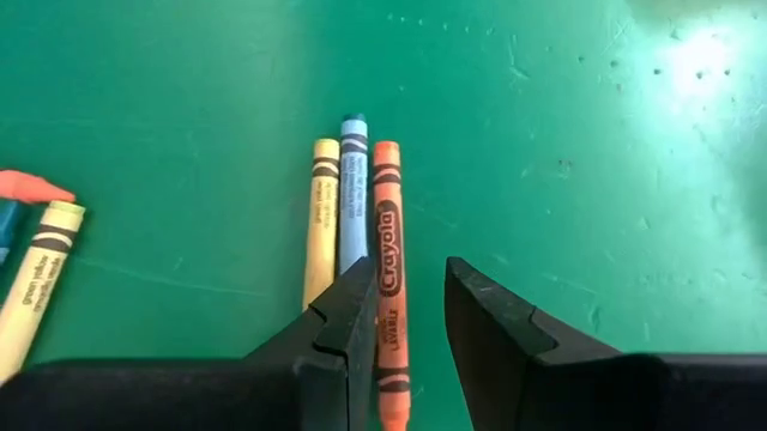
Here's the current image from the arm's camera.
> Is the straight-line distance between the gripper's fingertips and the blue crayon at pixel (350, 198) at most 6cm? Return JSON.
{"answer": true}
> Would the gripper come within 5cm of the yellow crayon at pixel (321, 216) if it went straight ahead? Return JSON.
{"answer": true}
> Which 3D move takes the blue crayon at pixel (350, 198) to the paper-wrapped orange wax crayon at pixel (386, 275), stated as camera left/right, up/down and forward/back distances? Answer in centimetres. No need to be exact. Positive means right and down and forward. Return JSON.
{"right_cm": 1, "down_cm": 2, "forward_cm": -1}
